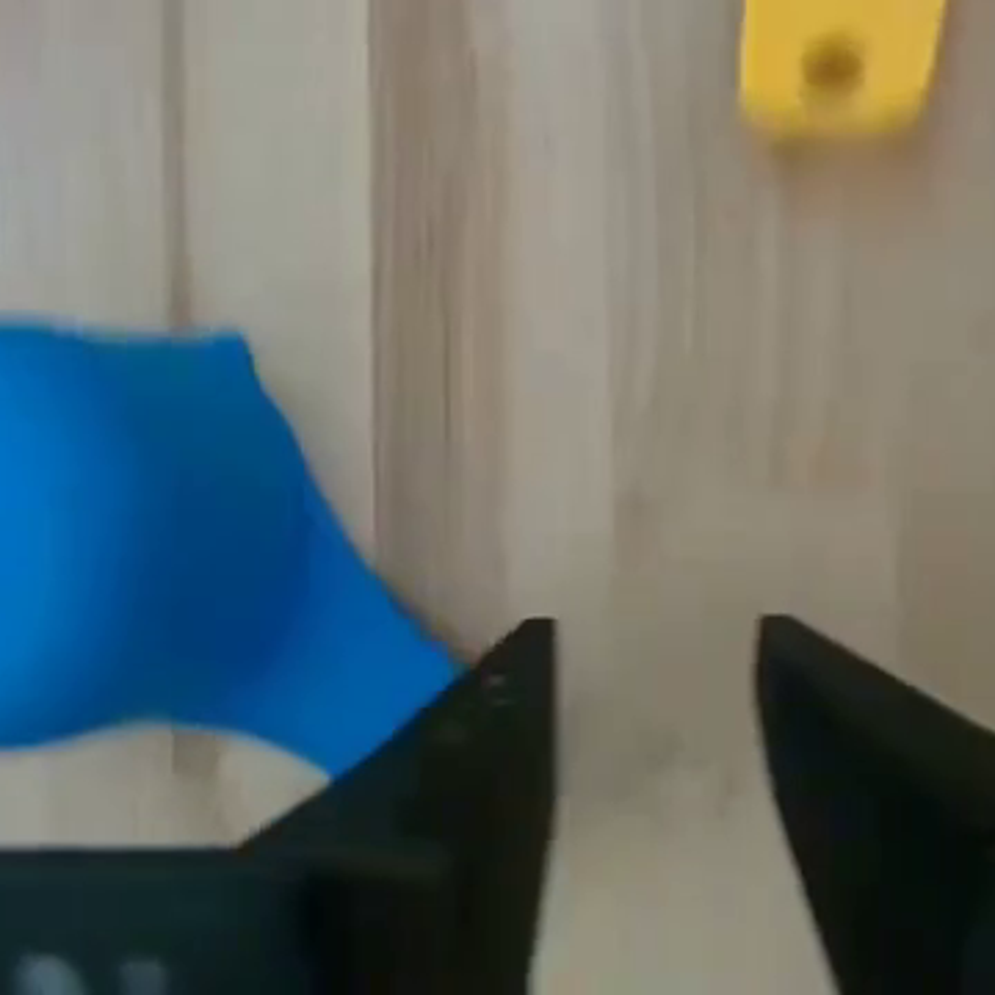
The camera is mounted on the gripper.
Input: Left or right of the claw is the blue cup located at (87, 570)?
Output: left
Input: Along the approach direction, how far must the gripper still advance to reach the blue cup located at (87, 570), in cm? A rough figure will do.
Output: 3
